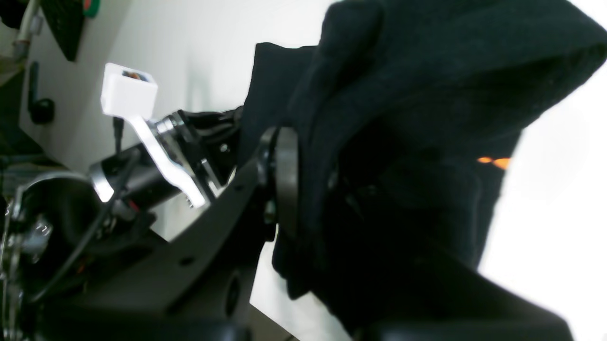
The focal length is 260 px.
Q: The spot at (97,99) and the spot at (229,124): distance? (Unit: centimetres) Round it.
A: 47
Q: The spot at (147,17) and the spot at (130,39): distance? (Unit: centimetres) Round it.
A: 6
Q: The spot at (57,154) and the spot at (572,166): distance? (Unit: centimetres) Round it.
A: 97
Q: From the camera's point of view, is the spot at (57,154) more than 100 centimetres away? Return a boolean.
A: false
